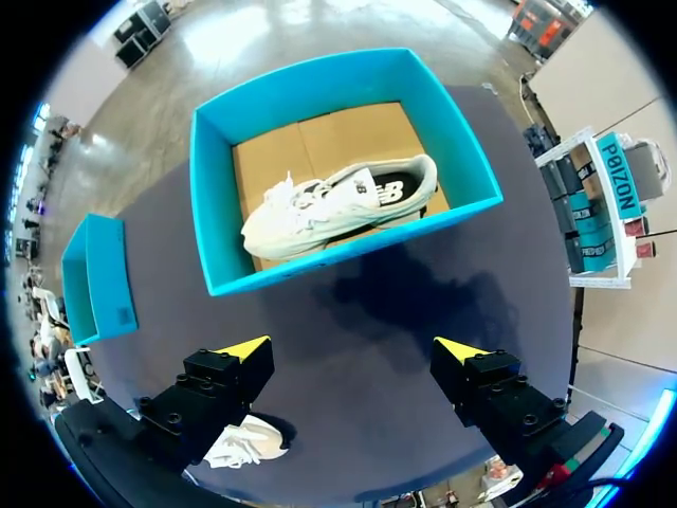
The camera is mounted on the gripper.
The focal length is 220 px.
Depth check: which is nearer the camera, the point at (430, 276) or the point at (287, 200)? The point at (287, 200) sits closer.
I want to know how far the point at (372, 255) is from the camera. Close to 14.2 in.
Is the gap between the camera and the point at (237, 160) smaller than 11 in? no
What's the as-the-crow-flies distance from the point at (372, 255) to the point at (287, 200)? I get 6.4 in.
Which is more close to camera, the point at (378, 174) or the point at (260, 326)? The point at (378, 174) is the nearer one.
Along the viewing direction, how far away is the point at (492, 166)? I'd estimate 14.7 in.
